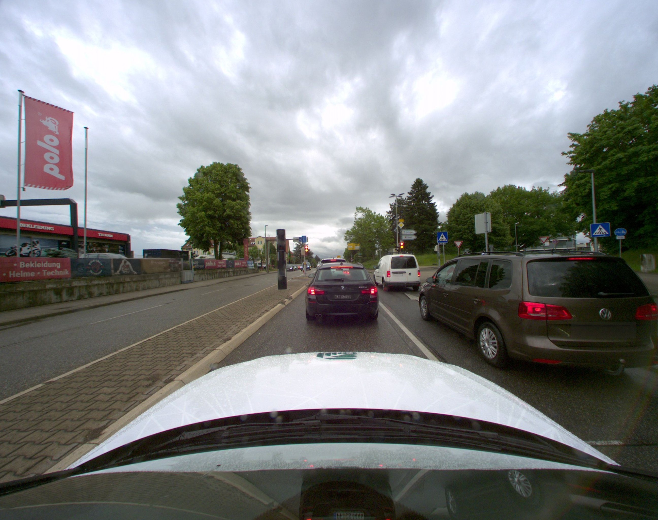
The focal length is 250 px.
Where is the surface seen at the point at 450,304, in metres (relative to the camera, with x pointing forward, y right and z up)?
(4.75, 2.25, -0.87)

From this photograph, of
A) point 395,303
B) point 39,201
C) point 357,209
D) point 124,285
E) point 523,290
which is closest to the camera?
point 523,290

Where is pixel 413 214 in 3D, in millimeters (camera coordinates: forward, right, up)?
(62488, 20246, 10956)

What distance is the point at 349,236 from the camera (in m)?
57.6

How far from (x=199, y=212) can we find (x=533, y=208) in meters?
70.6

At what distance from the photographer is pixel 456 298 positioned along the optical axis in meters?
4.44

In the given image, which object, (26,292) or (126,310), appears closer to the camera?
(126,310)

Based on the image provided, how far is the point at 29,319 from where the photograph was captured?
8.20 meters

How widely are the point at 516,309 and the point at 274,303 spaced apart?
6740 millimetres

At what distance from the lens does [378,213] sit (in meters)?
55.0

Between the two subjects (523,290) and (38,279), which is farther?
(38,279)

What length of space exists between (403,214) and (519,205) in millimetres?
28922

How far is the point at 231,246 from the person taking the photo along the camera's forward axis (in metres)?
44.1

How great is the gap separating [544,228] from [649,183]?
1738 inches

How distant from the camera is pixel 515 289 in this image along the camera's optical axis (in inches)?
125

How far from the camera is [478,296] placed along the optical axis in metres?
3.82

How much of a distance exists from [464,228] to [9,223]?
62464 millimetres

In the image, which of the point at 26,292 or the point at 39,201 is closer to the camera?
the point at 26,292

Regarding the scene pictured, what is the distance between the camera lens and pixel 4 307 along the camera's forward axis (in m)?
9.23

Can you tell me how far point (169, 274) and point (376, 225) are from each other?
39896mm

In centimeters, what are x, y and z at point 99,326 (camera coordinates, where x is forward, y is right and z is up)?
(655, -624, -178)

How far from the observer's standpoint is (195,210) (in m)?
34.1

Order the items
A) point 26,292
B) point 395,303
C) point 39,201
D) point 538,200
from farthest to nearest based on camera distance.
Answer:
1. point 538,200
2. point 39,201
3. point 26,292
4. point 395,303
